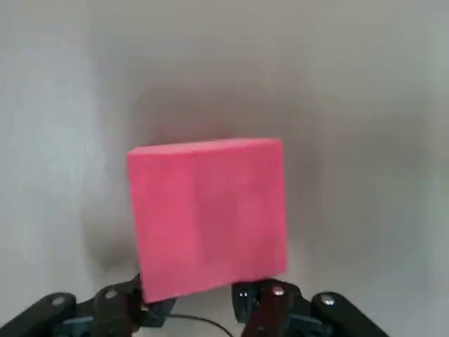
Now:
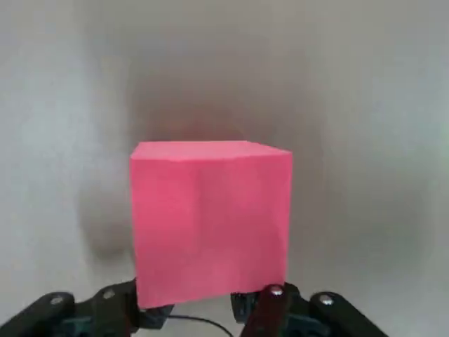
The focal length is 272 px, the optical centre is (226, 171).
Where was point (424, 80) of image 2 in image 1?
out of view
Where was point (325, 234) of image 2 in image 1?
[324, 95]
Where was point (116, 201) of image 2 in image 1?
[96, 28]
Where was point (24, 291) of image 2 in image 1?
out of view
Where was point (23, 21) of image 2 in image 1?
out of view
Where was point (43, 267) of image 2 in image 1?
[17, 97]
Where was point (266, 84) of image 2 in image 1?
out of view
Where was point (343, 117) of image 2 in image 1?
out of view
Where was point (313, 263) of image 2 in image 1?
[312, 127]
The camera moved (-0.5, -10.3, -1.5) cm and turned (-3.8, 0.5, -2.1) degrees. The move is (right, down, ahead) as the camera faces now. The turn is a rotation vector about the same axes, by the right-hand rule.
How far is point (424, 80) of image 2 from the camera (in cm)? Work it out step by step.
Same point in image 1: out of view, so can't triangulate
Depth by eye ≈ 18.3 cm
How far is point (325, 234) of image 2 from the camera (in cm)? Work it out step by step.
Same point in image 1: (324, 95)
Lens distortion: small
Without the rotation = (324, 95) rotated by (3.8, -0.5, 2.1) degrees = (326, 79)
Parallax in y = 79 - 234 = -155 px
Pixels from centre = 79 - 171 = -92 px
Depth = (focal length × move down - pixels from centre × move ahead) / parallax = (272 × (-10.3) - (-92) × (-1.5)) / (-155) = (-2801.6 - 138) / (-155) = -2939.6 / (-155) = 19.0 cm
